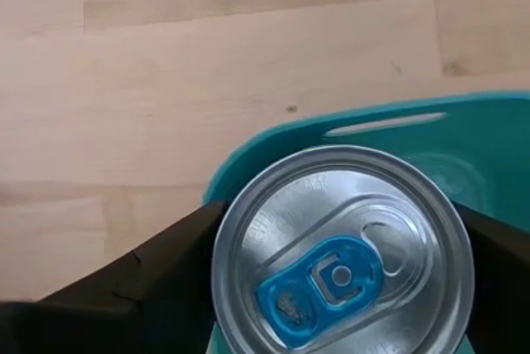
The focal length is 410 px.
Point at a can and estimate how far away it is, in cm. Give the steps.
Pixel: (344, 274)
Edge pixels: (213, 258), (471, 258)
Size in pixels = 471 − 213 = 258 px
Actual size ≈ 5.2 cm
Distance = focal length × actual size ÷ size in pixels = 410 × 5.2 ÷ 258 = 8.3 cm
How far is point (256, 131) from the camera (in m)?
0.228
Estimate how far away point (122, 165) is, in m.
0.231
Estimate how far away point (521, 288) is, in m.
0.068
